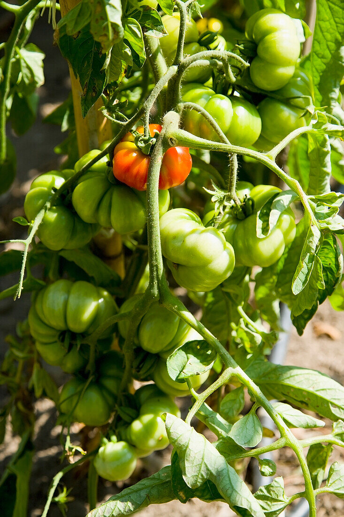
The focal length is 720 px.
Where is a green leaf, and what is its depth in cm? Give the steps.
Location: (84, 62)
Opposite edges: (62, 18), (95, 101)
Apparent size = √((95 - 62)² + (101 - 18)²) = 89 px
Physical size ≈ 7.1 cm
Distance from the camera = focal length · physical size / apparent size = 720 · 7.1 / 89 = 57.4 cm
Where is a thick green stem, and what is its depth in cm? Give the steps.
Location: (237, 149)
Opposite edges: (173, 129), (317, 223)
Apparent size = √((317 - 173)² + (223 - 129)²) = 172 px
Physical size ≈ 13.9 cm
Distance from the camera = focal length · physical size / apparent size = 720 · 13.9 / 172 = 58.2 cm
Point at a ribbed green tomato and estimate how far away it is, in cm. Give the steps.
Location: (111, 199)
Opposite edges: (78, 182), (162, 215)
Apparent size = √((162 - 78)² + (215 - 182)²) = 90 px
Physical size ≈ 8.3 cm
Distance from the camera = focal length · physical size / apparent size = 720 · 8.3 / 90 = 66.4 cm
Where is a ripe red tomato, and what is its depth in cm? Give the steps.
Location: (140, 163)
Opposite edges: (114, 158), (190, 168)
Apparent size = √((190 - 114)² + (168 - 158)²) = 77 px
Physical size ≈ 6.8 cm
Distance from the camera = focal length · physical size / apparent size = 720 · 6.8 / 77 = 63.6 cm
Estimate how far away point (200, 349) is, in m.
0.63
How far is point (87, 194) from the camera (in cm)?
66.4
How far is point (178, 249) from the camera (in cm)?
62.2
